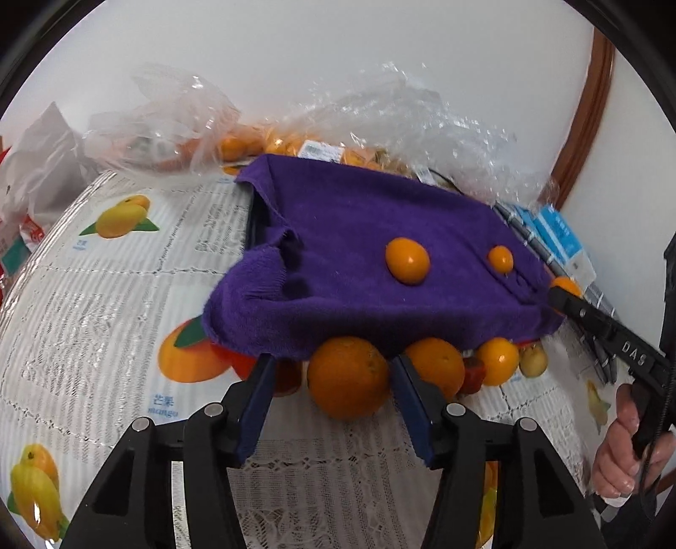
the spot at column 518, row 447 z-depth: 5.2 cm
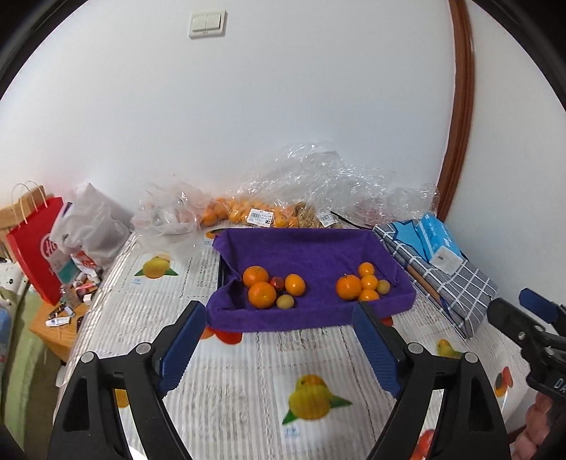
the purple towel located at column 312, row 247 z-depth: 46.1 cm
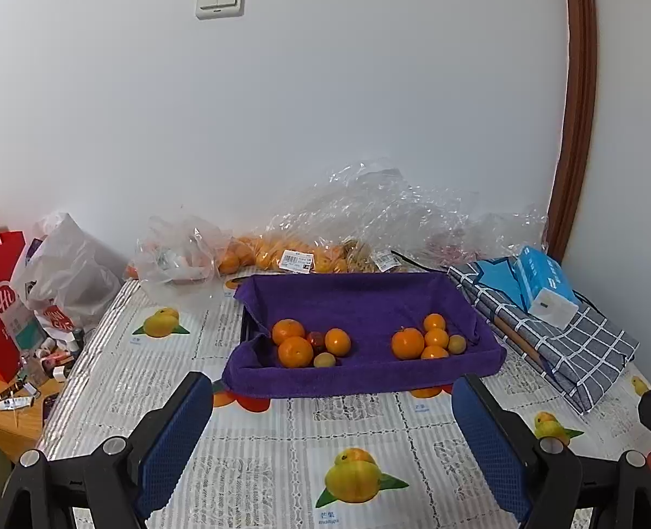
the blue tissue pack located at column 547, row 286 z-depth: 44.8 cm
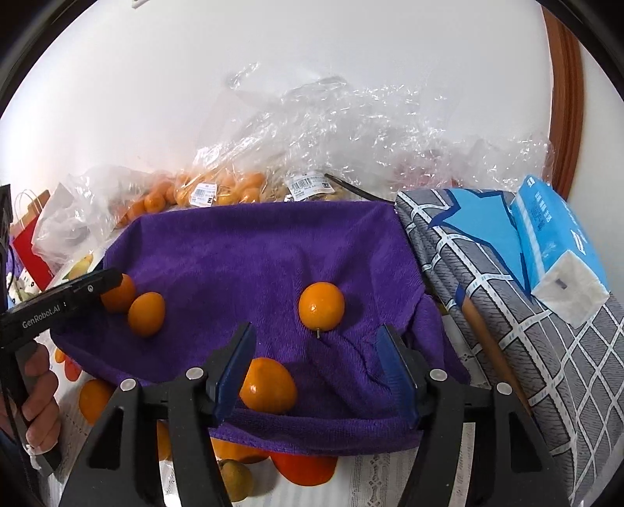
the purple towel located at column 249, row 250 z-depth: 24.3 cm
